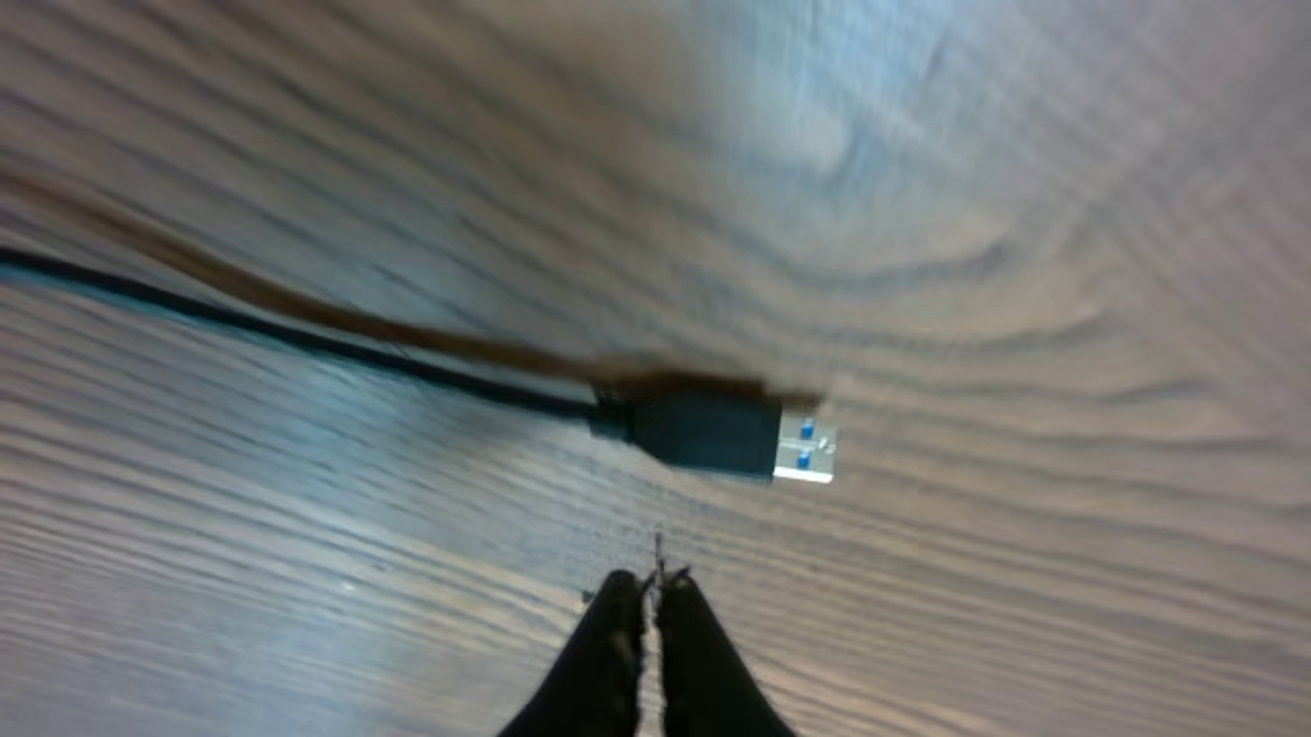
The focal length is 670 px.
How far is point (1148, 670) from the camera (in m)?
0.21
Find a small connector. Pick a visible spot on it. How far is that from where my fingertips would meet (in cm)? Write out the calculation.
Where the fingertips would meet: at (650, 605), depth ≈ 9.5 cm
Small connector: at (707, 430), depth ≈ 13.7 cm
Ahead = object depth − fingertip depth = 13.7 − 9.5 = 4.2 cm
Right of the fingertips ≈ 1.1 cm
Down from the fingertips ≈ -2.1 cm
Total distance = √(ahead² + right² + down²) = √(4.2² + 1.1² + (-2.1)²) = 4.8 cm
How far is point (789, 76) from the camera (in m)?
0.10
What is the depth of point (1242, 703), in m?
0.23
